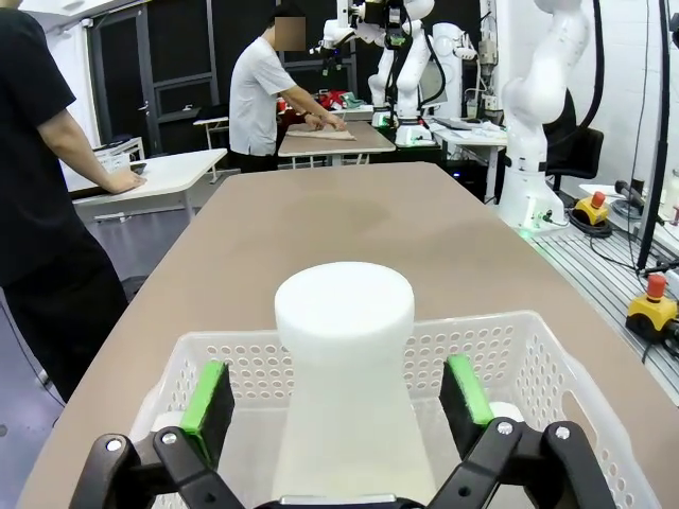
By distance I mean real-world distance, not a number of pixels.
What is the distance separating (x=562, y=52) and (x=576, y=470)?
0.978 meters

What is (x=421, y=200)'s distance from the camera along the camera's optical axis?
2.521ft

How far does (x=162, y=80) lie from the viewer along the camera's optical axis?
4256mm

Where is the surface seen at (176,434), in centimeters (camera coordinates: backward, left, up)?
(-9.4, 4.5, -4.9)

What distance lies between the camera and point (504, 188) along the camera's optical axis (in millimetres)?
930

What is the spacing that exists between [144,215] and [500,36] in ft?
15.862

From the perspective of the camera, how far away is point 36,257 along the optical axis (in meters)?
0.762

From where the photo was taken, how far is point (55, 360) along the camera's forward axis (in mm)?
909

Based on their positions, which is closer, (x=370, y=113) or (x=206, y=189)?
(x=370, y=113)

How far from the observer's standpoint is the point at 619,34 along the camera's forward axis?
212.9 centimetres

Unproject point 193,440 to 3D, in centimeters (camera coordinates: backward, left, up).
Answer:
(-9.8, 4.2, -5.2)

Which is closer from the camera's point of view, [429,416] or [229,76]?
[429,416]

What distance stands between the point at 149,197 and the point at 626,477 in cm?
351.7

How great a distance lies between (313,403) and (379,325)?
3.6 cm

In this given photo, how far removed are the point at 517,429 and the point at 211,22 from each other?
203.07 inches

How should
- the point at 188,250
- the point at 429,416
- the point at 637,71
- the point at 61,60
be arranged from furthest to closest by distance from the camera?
the point at 61,60 > the point at 637,71 > the point at 188,250 > the point at 429,416

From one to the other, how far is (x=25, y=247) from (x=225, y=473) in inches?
34.32

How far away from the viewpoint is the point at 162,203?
326.5 cm

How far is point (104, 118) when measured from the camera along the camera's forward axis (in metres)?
4.330

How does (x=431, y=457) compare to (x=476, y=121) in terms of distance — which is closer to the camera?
(x=431, y=457)

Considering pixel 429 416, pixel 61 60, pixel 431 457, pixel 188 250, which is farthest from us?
pixel 61 60

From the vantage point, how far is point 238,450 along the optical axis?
0.877ft

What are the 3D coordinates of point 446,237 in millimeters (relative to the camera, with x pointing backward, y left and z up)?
(-608, -176, 40)
